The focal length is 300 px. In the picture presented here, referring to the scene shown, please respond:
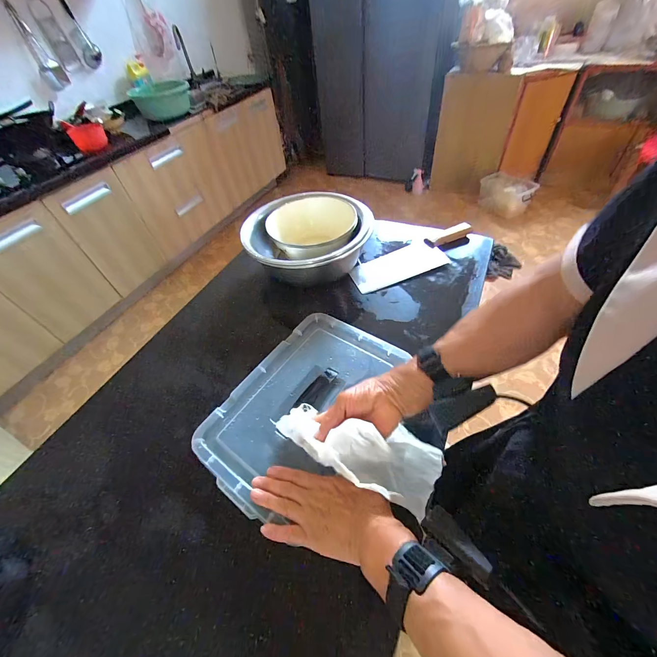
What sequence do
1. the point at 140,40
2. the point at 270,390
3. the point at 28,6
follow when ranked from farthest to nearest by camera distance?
1. the point at 140,40
2. the point at 28,6
3. the point at 270,390

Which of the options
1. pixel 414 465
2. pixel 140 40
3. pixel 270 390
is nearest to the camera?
pixel 414 465

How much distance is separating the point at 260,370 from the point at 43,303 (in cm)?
156.4

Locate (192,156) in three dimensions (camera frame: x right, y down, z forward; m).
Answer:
(-0.805, -1.018, 1.792)

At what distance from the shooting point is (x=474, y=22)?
5.297 feet

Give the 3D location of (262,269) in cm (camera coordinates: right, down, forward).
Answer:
(-14.5, -13.0, 66.9)

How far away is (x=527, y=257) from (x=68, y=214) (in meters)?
2.392

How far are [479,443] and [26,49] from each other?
2309mm

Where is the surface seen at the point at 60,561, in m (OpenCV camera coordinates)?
(-0.462, 0.402, 0.520)

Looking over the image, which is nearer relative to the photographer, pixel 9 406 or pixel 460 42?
pixel 9 406

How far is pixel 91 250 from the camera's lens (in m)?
1.508

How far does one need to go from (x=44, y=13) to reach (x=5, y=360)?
1.547 meters

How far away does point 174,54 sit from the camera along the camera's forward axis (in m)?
1.815

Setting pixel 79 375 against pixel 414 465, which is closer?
pixel 414 465

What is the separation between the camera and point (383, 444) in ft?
1.171

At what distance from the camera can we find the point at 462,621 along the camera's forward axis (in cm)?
22.7

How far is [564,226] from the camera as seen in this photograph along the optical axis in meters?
1.964

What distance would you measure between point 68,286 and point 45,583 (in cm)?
144.1

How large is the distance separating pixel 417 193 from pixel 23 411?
284.7 cm

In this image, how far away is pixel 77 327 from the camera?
1572 millimetres

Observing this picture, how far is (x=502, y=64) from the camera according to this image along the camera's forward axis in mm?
1867

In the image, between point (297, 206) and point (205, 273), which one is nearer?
point (297, 206)

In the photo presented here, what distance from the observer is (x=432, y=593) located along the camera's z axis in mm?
249
